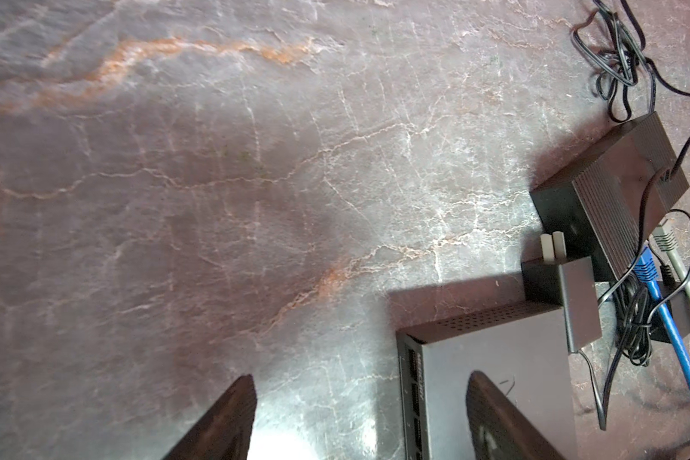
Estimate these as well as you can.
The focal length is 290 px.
(1) How far to the left or right of where the gripper is pointing is the flat black switch located at (500,360) (mm)?
Solution: Right by 70mm
(2) I need to line up with the power adapter located at (569,294). How far sideways (mm)?
Solution: Right by 124mm
(3) The power adapter located at (569,294): still ahead of the fingertips after they advance 200mm in the direction they face? Yes or no?
Solution: No
